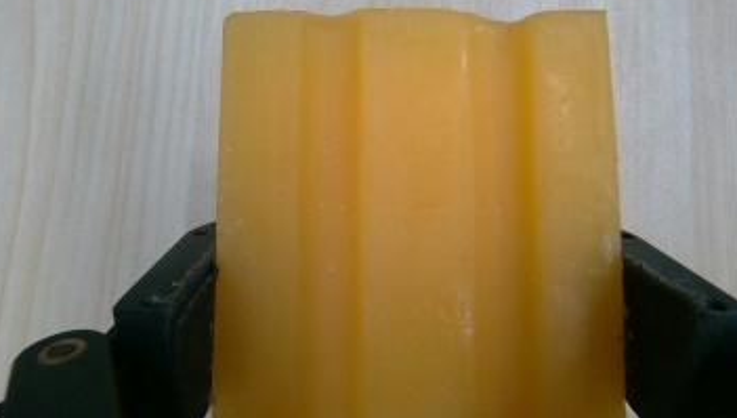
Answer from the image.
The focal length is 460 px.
- point (99, 24) z distance from camera: 17 centimeters
- the table at (66, 124) z distance from camera: 17 centimeters
- camera-to-orange block at (414, 251) distance: 7 centimeters
- point (97, 395) range from camera: 5 centimeters
- viewer distance to point (406, 391): 7 centimeters
